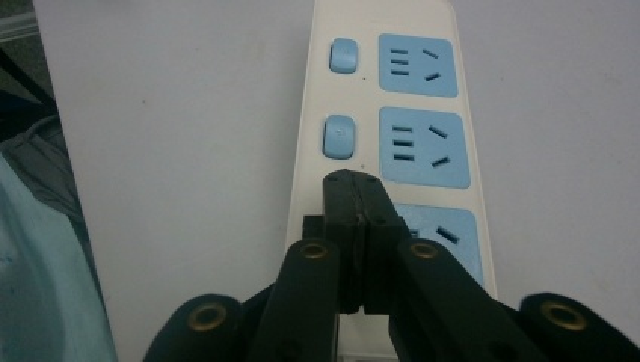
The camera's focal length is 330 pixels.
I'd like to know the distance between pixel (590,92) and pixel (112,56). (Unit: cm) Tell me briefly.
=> Approximately 26.3 cm.
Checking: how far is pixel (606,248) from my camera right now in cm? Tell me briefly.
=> Roughly 14.4 cm from the viewpoint.
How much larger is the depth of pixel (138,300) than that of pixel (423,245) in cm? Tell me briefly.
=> Around 5.4 cm deeper.
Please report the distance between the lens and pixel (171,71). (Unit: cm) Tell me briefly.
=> 17.2 cm from the camera.
